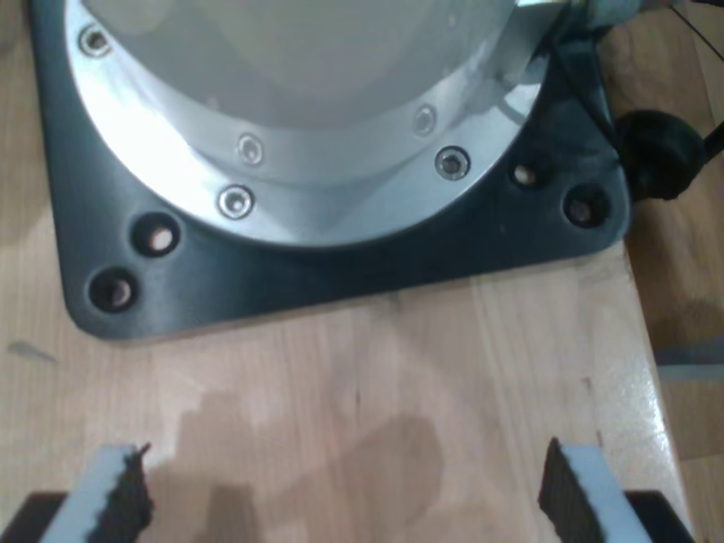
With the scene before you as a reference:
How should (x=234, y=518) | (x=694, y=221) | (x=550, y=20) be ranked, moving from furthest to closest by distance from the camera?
1. (x=694, y=221)
2. (x=234, y=518)
3. (x=550, y=20)

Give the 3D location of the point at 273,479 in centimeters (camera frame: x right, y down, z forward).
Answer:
(-2.3, 5.1, 17.4)

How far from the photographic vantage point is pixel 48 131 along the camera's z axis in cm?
17.9

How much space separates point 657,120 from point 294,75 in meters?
0.133

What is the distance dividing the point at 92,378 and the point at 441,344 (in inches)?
3.52

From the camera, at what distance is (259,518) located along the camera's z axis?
0.566ft

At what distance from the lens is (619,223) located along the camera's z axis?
18.2 centimetres

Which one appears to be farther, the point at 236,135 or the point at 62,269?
the point at 62,269

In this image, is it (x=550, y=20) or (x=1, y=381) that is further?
(x=1, y=381)

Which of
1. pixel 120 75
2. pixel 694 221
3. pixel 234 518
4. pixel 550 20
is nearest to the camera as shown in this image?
pixel 120 75

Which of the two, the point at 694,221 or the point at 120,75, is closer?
the point at 120,75

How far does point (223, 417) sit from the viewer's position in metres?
0.175

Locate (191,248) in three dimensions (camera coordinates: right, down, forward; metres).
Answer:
(-0.044, -0.007, 0.176)

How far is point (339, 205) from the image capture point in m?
0.153

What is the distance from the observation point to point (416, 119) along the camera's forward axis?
0.360ft

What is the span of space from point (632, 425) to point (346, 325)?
0.255 feet

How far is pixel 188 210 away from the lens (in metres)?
0.162

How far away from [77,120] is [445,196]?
0.097m

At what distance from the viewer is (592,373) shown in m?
0.179

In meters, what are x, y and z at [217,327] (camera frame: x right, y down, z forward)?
(-0.038, 0.013, 0.178)

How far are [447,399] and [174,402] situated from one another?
0.069 m

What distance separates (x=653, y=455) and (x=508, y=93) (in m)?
0.100

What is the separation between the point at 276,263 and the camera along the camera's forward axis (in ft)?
0.545
